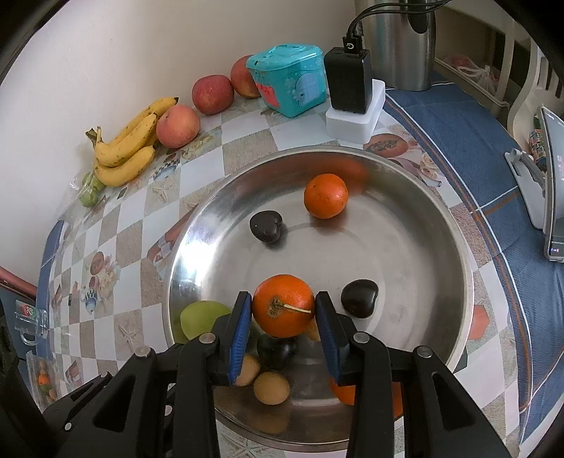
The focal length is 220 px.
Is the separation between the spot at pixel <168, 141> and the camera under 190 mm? No.
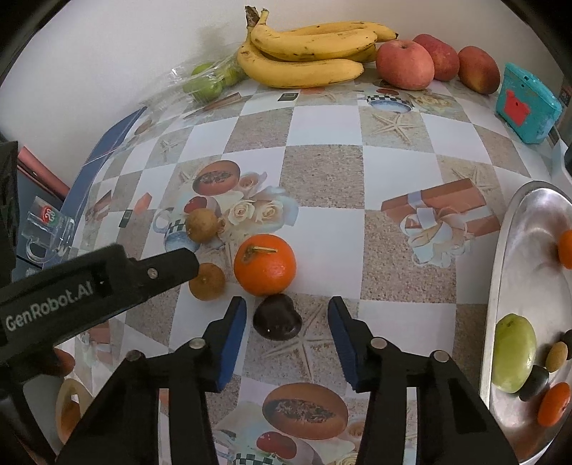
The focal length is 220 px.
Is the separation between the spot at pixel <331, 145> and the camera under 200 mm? Yes.
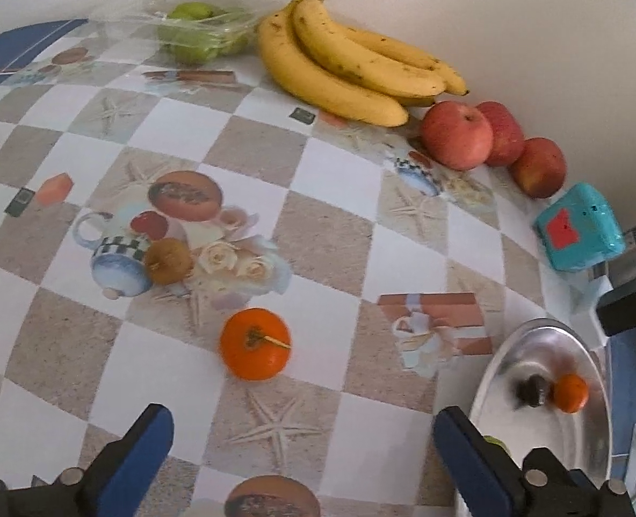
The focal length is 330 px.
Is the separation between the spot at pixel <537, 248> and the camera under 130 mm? No.
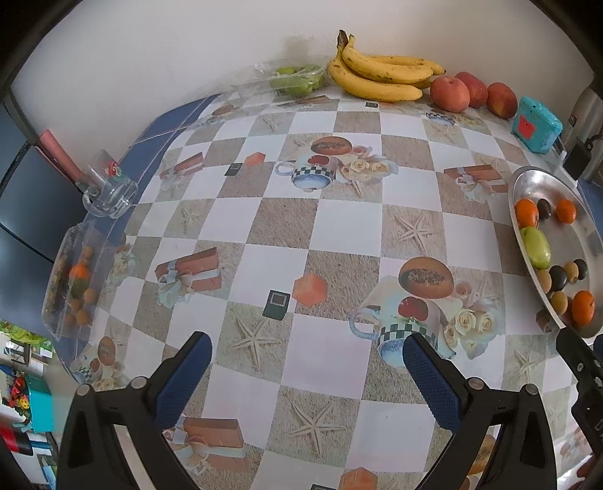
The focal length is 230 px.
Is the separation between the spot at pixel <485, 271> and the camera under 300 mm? Yes.
